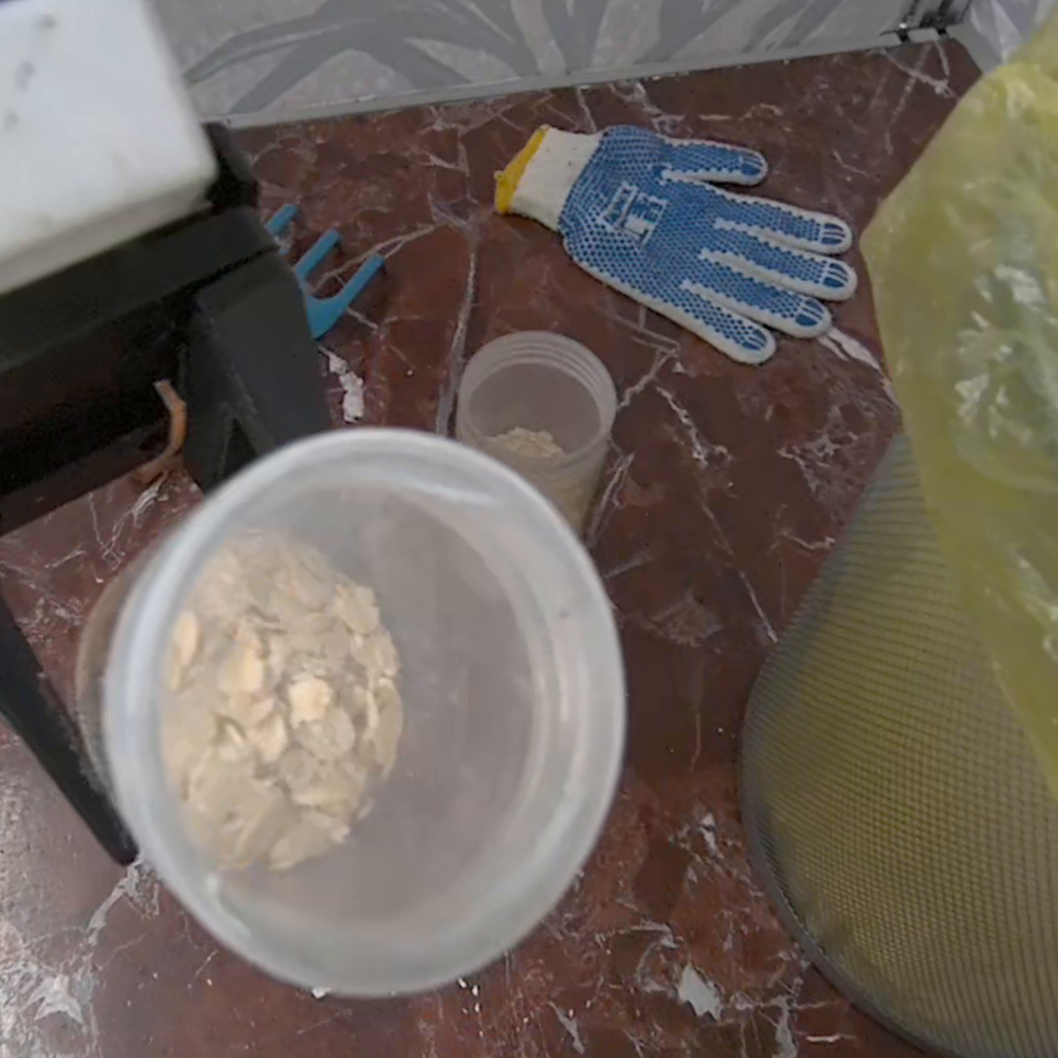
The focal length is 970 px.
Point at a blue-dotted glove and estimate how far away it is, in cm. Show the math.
Position in the image: (715, 256)
Opposite edges: (537, 133), (824, 302)
Size in pixels = √((824 − 537)² + (302 − 133)²) = 333 px
Physical size ≈ 20.5 cm
Depth = focal length × physical size / size in pixels = 970 × 20.5 / 333 = 59.7 cm
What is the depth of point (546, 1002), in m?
0.41
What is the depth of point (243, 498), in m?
0.10
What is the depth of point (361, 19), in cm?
68.8
